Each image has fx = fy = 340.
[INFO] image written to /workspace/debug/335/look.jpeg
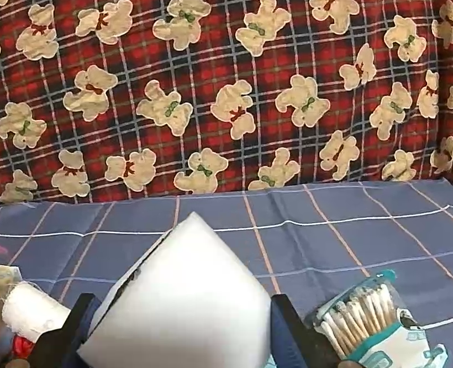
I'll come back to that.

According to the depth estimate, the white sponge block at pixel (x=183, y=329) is 91 mm from the camera.
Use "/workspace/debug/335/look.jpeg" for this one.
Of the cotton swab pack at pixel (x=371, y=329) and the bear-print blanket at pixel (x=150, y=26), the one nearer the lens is the cotton swab pack.
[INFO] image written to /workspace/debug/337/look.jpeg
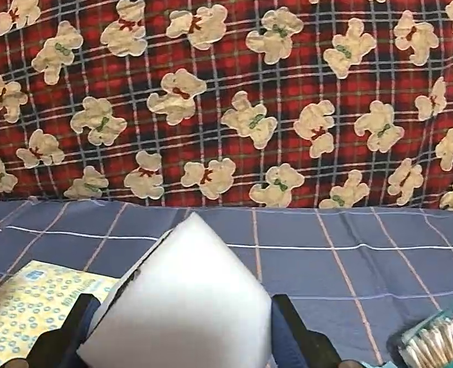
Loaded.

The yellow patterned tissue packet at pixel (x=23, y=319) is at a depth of 171 mm.
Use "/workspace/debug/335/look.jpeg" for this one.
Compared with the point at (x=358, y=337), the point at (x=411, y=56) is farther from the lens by 248 mm.
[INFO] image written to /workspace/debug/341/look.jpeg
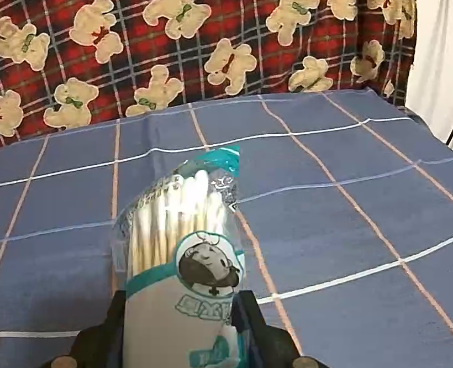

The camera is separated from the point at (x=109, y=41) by 351 mm.
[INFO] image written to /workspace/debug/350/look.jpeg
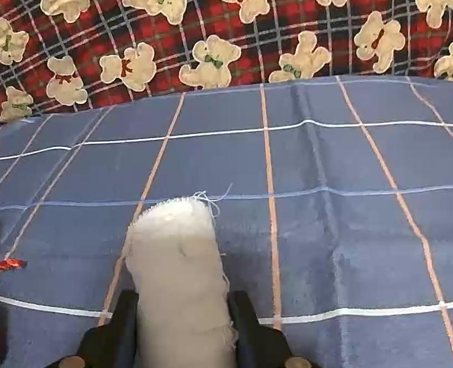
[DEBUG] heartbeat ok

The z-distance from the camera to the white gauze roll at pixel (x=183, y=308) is 100 mm.
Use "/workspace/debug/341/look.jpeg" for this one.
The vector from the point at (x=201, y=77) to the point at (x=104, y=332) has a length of 364 mm.
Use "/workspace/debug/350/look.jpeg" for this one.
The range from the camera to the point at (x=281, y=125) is 295 mm.
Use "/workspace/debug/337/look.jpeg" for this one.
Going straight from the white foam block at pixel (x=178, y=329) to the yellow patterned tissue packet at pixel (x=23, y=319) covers 143 mm.
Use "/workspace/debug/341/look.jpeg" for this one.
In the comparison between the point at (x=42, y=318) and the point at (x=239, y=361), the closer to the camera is the point at (x=239, y=361).
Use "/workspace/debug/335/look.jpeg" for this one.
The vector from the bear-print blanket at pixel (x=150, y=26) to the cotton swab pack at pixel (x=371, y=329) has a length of 392 mm.
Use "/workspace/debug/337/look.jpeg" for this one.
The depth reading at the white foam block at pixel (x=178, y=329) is 90 mm.
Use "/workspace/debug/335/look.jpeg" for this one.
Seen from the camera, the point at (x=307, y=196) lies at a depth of 445 mm.
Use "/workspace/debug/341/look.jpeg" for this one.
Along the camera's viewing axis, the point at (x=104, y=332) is 86 mm out.
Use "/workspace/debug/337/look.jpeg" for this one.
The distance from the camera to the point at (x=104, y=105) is 415 mm.
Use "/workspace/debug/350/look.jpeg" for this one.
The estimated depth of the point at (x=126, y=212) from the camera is 227 mm.
